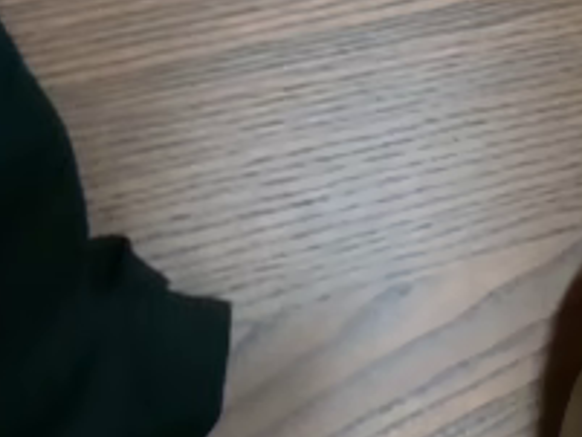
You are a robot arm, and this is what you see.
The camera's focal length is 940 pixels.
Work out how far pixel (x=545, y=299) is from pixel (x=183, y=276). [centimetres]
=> Estimated: 12.8 cm.
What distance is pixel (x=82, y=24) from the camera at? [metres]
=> About 0.326 m.
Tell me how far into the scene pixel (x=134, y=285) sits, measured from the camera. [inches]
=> 12.1 in from the camera.
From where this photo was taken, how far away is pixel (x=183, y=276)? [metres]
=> 0.324 m, roughly.
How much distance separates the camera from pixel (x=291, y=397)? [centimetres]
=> Depth: 32.5 cm.
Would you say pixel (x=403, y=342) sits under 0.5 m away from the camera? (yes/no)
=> Yes
